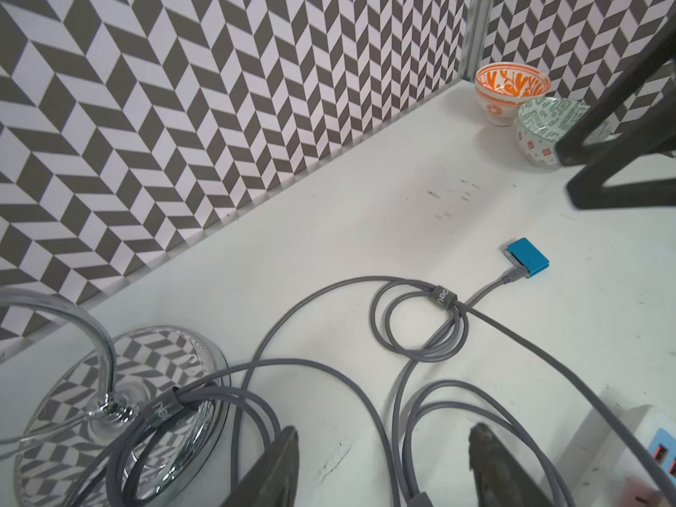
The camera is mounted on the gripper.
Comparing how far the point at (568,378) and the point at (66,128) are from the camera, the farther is the point at (66,128).
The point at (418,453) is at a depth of 21 centimetres.
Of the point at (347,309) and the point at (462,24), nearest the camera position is the point at (347,309).
